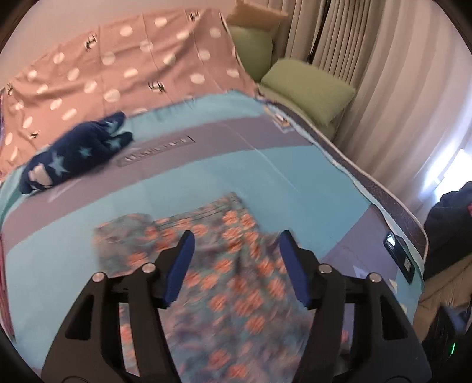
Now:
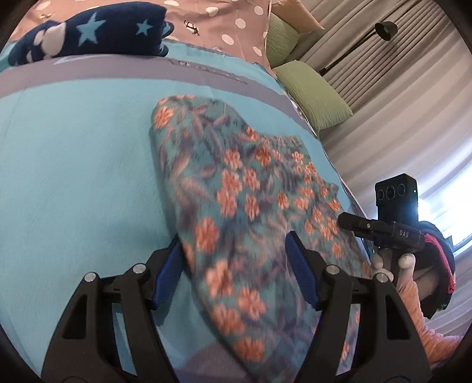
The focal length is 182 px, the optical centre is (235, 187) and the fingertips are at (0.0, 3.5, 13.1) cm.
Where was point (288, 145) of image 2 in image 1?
[219, 209]
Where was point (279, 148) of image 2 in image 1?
[206, 218]
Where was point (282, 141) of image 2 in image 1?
[210, 209]
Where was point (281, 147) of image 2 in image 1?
[210, 215]
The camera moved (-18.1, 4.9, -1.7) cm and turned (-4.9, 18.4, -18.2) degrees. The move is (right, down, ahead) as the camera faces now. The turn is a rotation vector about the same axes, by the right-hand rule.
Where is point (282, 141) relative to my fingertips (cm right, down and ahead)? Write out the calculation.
In image 1: (210, 209)
Lens distortion: small
Corrected for the turn = (210, 209) rotated by (4.9, -18.4, 18.2) degrees = (143, 175)
Disparity in x = 143 - 282 = -139 px
Pixels from centre = 143 - 235 = -92 px
Depth = (focal length * move right - pixels from centre * move ahead) / disparity = (182 * (-18.1) - (-92) * (-1.7)) / (-139) = (-3294.2 - 156.4) / (-139) = -3450.6 / (-139) = 24.8 cm
Right of the camera ≈ 6.6 cm
Down from the camera ≈ -6.5 cm
From the fingertips = (right, down, depth) - fingertips = (6.6, -6.5, 24.8) - (0.0, 3.5, 13.1) = (6.6, -10.0, 11.7) cm
Between the fingers? no
